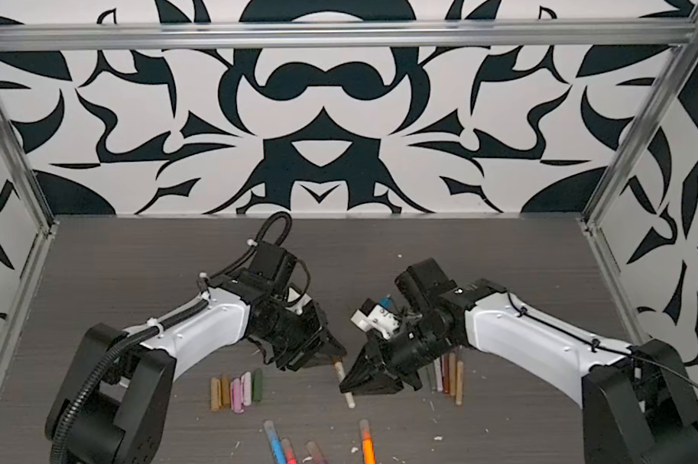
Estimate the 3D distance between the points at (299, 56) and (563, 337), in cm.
66.9
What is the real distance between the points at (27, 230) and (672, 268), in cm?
126.5
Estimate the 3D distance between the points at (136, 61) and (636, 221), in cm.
99.2
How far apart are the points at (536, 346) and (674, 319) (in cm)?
60.8
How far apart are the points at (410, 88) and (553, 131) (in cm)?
30.2
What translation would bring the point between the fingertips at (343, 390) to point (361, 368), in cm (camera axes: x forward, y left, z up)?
-1.1, -2.6, 3.5
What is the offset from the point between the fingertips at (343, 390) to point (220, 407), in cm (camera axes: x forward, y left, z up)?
9.3, 19.4, -4.7
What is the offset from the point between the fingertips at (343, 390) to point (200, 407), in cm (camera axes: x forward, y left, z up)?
9.7, 22.8, -4.8
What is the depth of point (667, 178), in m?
1.04
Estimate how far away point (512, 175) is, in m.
1.20
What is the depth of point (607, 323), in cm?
108.8
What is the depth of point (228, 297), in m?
0.70
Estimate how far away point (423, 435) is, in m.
0.93
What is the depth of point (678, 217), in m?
1.00
